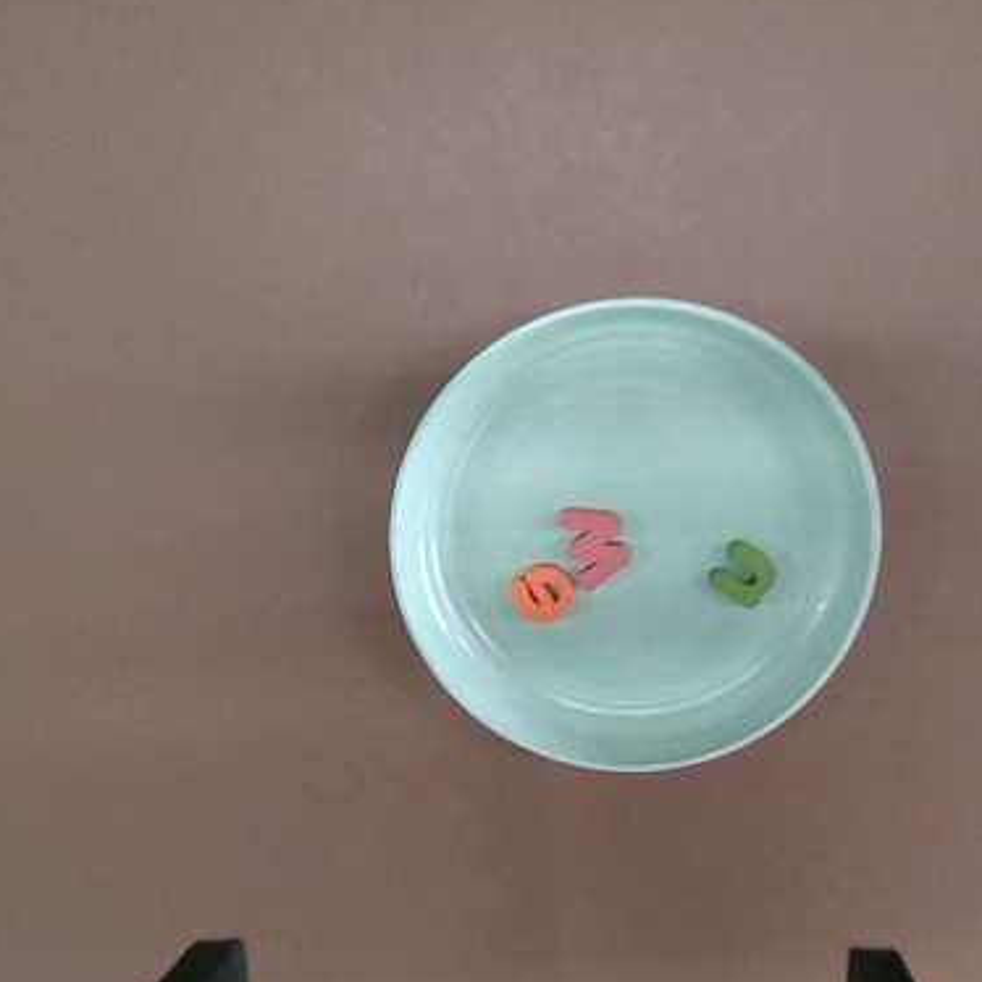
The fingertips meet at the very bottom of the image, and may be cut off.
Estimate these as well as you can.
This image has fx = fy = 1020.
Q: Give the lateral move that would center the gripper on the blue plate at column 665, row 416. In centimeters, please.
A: Right 3.1 centimetres.
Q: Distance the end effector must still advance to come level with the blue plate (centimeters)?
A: 26.8 centimetres.
